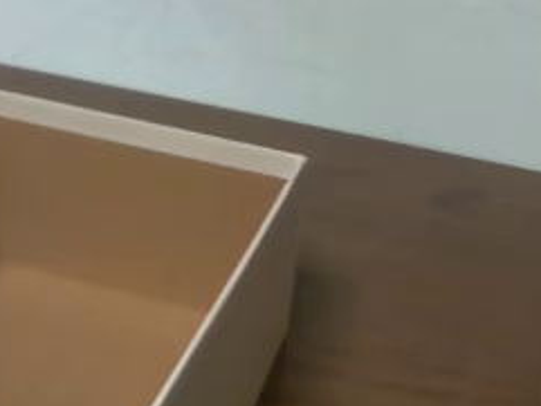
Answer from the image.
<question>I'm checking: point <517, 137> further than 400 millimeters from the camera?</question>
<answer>Yes.</answer>
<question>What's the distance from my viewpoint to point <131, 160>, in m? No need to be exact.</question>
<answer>0.36 meters.</answer>
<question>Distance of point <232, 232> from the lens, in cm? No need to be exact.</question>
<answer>36 centimeters.</answer>
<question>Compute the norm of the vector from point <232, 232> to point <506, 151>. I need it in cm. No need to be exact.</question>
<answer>32 centimeters.</answer>
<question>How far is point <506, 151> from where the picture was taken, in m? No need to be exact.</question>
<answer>0.59 meters.</answer>
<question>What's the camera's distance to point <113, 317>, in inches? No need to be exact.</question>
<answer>15 inches.</answer>
